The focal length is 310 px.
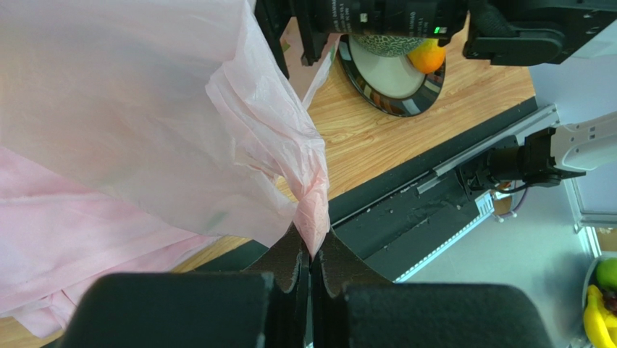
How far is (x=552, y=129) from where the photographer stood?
0.48 metres

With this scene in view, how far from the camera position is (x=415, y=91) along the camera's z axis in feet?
1.66

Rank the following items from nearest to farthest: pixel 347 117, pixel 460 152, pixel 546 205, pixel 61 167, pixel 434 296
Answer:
pixel 434 296
pixel 61 167
pixel 347 117
pixel 460 152
pixel 546 205

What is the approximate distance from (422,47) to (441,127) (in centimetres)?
15.0

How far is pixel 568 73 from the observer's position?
0.70m

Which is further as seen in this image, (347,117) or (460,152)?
(460,152)

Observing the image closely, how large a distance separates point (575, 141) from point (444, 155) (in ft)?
0.60

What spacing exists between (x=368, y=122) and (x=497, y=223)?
1.149 feet

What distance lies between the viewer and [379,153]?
48.2 cm

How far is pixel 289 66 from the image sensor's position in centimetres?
28.0

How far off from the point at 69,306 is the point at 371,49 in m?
0.45

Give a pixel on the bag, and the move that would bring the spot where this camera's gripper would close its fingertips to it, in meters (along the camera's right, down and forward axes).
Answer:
[313,218], offset (0.001, -0.004, -0.043)

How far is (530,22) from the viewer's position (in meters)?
0.20

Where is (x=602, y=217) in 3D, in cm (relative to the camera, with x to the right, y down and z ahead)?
(69.1, 9.8, 73.9)

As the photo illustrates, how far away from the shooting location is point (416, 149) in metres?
0.52

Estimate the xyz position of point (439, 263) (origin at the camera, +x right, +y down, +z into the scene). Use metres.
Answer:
(0.211, 0.145, 0.522)

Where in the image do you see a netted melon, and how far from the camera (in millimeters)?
(391, 45), 412 millimeters

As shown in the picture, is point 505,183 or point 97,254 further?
point 505,183

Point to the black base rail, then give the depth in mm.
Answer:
(434, 196), 529 mm

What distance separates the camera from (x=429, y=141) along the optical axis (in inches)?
21.13
